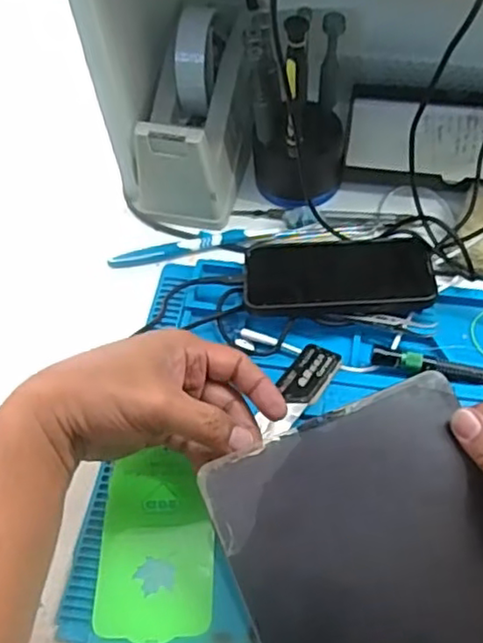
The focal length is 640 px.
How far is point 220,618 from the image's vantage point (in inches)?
15.41

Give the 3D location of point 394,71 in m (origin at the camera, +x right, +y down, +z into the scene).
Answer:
(0.142, -0.223, 0.618)

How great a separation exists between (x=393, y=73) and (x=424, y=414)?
1.173 ft

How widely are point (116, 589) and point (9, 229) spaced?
179.4cm

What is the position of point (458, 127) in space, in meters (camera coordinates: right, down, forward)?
(0.205, -0.178, 0.620)

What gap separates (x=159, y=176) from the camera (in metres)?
0.569

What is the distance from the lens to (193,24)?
22.97 inches

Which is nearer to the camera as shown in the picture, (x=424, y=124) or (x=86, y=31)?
(x=86, y=31)

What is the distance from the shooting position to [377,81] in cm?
63.1

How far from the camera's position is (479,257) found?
53.6 cm

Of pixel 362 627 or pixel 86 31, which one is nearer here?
pixel 362 627

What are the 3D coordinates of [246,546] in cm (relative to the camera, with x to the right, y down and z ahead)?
(0.3, 13.6, 37.4)

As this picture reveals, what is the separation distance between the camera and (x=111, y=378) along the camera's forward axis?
1.240ft

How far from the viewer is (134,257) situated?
1.891 ft

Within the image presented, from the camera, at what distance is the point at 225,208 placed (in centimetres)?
59.3

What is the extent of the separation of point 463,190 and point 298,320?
210 mm

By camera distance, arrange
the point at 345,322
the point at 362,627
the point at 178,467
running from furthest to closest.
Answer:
the point at 345,322 → the point at 178,467 → the point at 362,627

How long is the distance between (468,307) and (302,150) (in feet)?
0.638

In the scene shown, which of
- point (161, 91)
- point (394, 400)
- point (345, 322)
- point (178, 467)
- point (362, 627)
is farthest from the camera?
point (161, 91)

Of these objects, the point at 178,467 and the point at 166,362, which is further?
the point at 178,467

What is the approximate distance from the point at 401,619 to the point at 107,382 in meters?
0.224

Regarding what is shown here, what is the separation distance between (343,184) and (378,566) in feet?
1.228

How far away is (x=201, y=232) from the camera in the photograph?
58.9 centimetres
